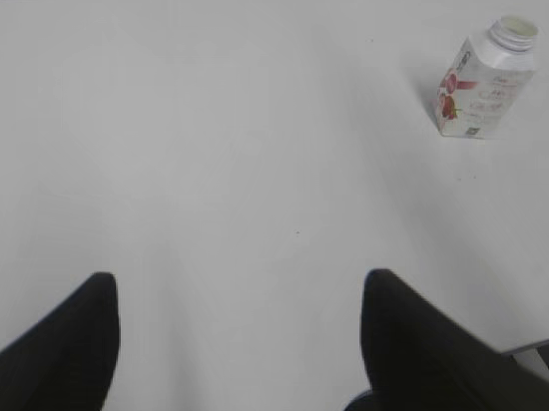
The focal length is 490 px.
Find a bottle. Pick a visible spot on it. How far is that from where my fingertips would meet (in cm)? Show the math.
Where the fingertips would meet: at (241, 296), depth ≈ 12.0 cm
Bottle: at (486, 81), depth ≈ 39.9 cm
Ahead = object depth − fingertip depth = 39.9 − 12.0 = 27.9 cm
Right of the fingertips ≈ 20.3 cm
Down from the fingertips ≈ -10.0 cm
Distance = √(ahead² + right² + down²) = √(27.9² + 20.3² + (-10.0)²) = 35.9 cm
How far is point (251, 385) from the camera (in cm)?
30.7
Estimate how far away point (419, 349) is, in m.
0.085
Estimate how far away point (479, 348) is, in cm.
8.3
